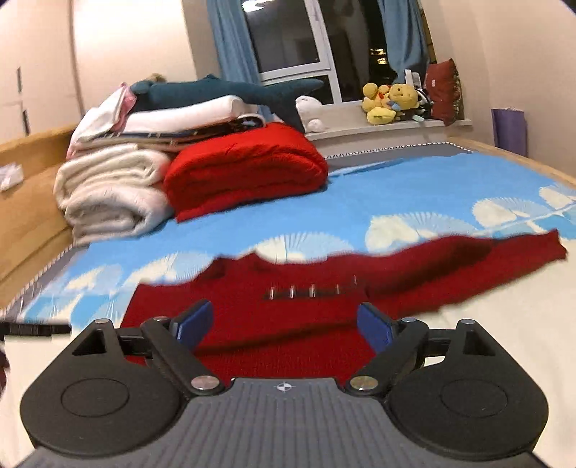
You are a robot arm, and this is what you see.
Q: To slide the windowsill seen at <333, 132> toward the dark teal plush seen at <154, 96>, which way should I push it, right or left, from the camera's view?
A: left
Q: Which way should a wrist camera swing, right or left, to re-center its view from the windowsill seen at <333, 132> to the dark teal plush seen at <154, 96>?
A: left
